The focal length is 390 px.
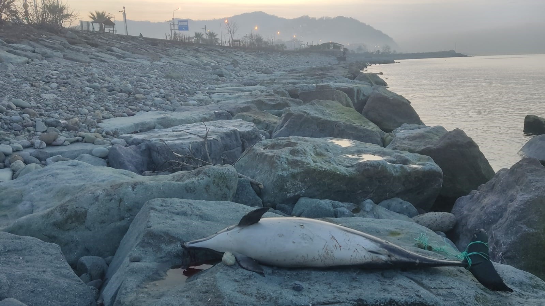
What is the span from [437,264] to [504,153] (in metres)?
8.62

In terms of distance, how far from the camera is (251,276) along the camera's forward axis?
2490 millimetres

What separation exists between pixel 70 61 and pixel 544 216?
44.0 ft

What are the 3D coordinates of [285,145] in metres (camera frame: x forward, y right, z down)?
(5.35, 0.18, -0.10)

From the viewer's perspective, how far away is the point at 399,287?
2.41 meters

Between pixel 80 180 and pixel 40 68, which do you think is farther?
pixel 40 68

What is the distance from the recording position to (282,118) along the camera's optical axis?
313 inches

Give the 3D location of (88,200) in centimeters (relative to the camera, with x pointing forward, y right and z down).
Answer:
(353, -166, 43)

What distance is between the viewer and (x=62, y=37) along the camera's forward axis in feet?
54.3

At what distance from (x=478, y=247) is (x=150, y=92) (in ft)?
32.5

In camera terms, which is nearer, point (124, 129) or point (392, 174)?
point (392, 174)

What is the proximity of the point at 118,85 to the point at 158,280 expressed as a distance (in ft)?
30.2

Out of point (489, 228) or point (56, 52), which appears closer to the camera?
point (489, 228)

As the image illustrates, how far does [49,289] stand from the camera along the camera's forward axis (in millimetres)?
2451

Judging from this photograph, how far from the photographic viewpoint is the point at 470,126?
13.0 metres

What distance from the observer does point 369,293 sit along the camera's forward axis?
2.30 metres

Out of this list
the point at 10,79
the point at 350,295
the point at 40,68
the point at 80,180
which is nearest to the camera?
the point at 350,295

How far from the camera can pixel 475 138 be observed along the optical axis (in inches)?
445

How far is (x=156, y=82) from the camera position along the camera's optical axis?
12695 millimetres

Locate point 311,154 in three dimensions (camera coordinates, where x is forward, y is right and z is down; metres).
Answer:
(5.10, 0.51, 0.01)

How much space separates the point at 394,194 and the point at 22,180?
453cm

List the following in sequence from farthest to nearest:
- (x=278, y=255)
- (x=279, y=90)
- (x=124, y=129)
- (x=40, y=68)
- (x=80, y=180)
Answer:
(x=279, y=90) > (x=40, y=68) > (x=124, y=129) > (x=80, y=180) > (x=278, y=255)

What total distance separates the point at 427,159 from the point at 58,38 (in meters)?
15.8
